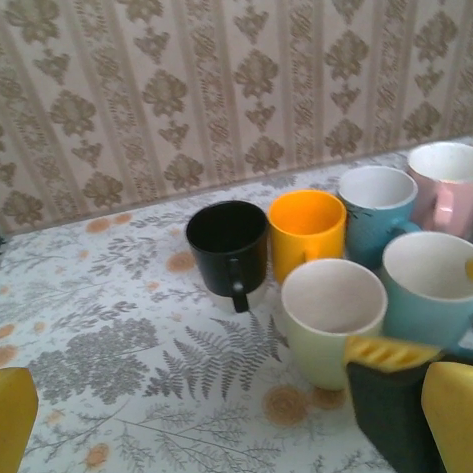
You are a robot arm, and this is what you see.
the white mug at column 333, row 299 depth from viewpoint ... 364 millimeters.
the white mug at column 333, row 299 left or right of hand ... Right.
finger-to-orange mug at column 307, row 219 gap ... 370 millimeters.
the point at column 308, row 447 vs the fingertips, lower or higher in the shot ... Lower.
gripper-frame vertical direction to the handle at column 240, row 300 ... Down.
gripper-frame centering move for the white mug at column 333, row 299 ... 103 millimeters right, then 137 millimeters down.
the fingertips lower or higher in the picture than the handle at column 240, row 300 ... Lower.
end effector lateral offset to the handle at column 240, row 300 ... 16 millimeters right.
